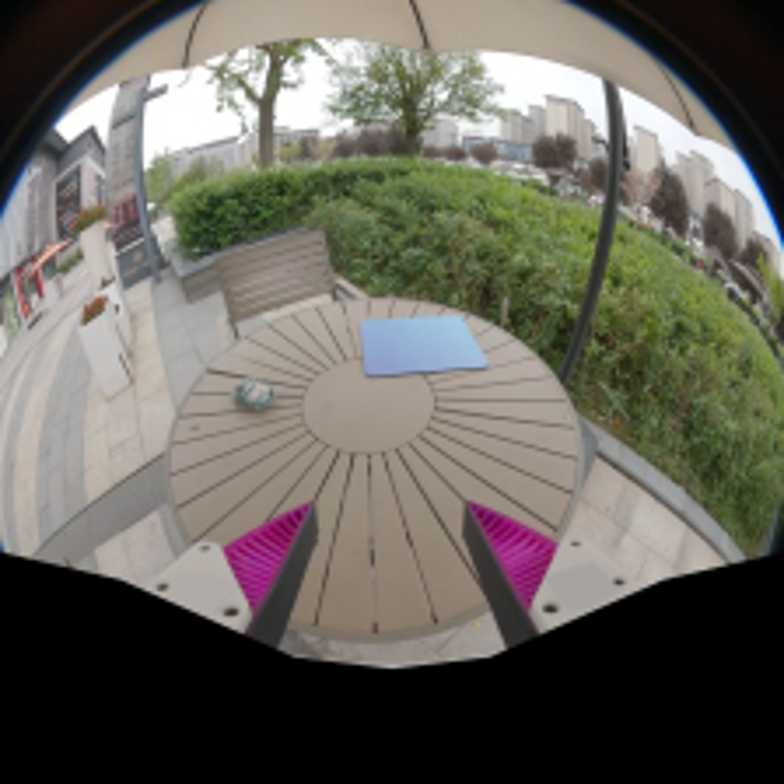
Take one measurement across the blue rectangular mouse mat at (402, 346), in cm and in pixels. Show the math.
Physical size ≈ 25.9 cm
Edges: (362, 349), (473, 341)
Apparent size = √((473 - 362)² + (349 - 341)²) = 111 px
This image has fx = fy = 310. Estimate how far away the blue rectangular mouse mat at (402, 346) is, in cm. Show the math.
Distance from the camera = focal length · physical size / apparent size = 310 · 25.9 / 111 = 72.3 cm
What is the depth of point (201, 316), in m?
2.365
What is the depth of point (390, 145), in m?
4.496
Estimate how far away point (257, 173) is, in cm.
252.5
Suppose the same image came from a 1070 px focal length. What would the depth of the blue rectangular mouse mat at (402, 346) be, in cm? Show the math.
Distance from the camera = focal length · physical size / apparent size = 1070 · 25.9 / 111 = 249.7 cm
